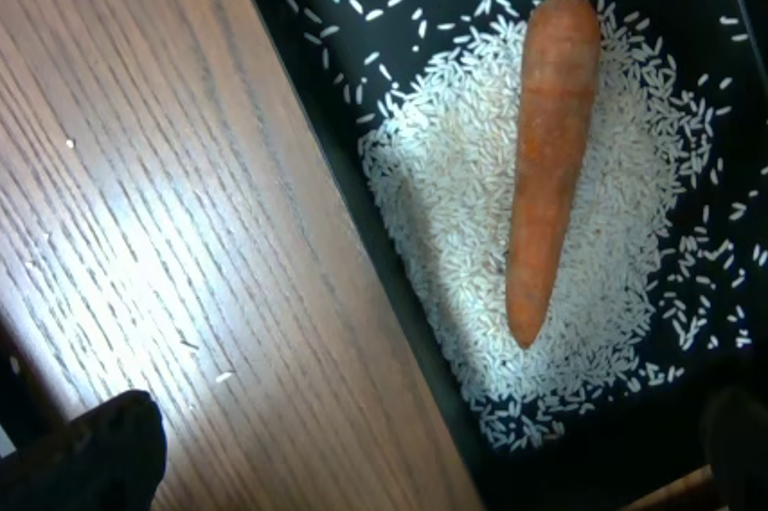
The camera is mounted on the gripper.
Best lateral move for the gripper to line up with the carrot: right.
Along the image's vertical axis, the carrot is displaced from the shallow black tray at [553, 490] in this direction: up.
With respect to the fingertips, the shallow black tray at [553, 490] shows up on the right side of the frame.
